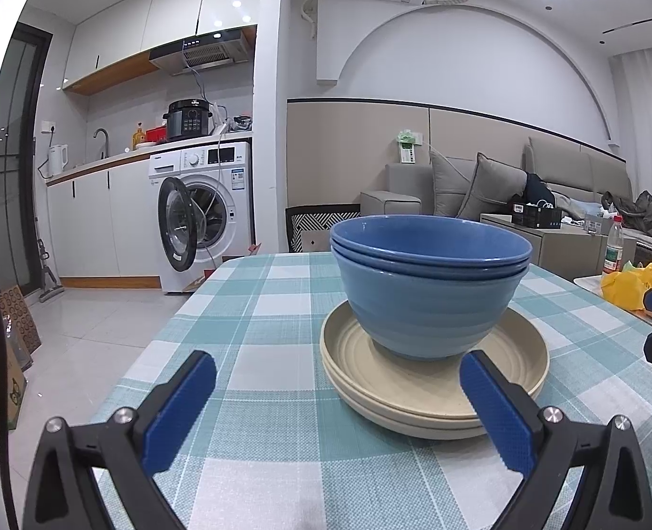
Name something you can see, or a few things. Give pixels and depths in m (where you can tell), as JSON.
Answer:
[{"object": "bottle", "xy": [613, 249]}, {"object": "yellow bag", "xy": [636, 284]}, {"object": "table", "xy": [265, 313], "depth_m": 0.373}]

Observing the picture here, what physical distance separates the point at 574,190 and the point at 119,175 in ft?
11.668

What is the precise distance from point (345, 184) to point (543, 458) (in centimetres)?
207.3

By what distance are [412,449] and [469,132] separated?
7.660 ft

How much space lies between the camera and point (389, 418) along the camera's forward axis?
0.510 ft

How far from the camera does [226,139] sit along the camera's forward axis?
1427 millimetres

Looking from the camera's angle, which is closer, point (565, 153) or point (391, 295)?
point (391, 295)

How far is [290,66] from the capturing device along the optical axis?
70.20 inches

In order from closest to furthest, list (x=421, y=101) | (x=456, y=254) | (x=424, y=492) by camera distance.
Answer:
(x=424, y=492) → (x=456, y=254) → (x=421, y=101)

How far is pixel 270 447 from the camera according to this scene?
0.544ft

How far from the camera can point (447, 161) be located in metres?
1.701

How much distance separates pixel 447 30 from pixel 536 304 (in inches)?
97.77

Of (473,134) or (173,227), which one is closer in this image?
(173,227)

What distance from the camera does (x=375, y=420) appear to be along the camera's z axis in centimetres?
16.5

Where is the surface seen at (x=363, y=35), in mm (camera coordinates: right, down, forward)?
(256, -1686, 1647)

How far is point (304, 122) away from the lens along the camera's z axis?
6.212 ft

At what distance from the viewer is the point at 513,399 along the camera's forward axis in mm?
71

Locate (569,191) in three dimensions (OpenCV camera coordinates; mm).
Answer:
(2129, -656, 1831)
